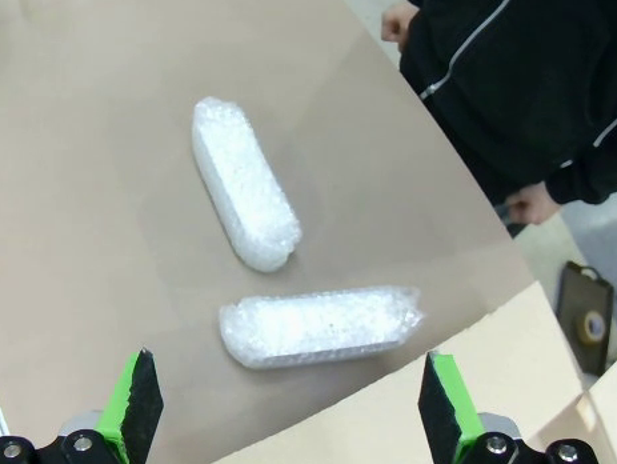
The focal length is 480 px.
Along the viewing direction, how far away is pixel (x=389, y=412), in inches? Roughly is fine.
Approximately 13 inches.
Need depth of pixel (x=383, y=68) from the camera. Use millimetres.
Roughly 629 millimetres from the viewpoint.
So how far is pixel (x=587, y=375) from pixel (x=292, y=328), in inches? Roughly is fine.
Close to 61 inches.
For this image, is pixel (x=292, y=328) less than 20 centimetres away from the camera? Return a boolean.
False
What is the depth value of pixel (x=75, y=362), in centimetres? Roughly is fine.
41 centimetres, roughly.
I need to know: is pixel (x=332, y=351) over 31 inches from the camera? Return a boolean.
False
